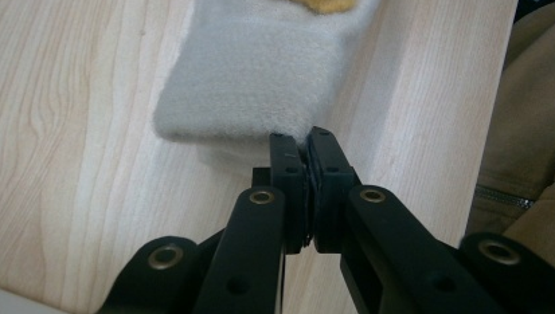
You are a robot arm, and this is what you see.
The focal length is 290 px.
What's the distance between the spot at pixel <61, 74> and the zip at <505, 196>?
About 30.4 cm.
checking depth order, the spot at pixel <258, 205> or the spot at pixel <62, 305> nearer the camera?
That's the spot at pixel <258, 205>.
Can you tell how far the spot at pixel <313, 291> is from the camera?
Roughly 17.3 cm from the viewpoint.
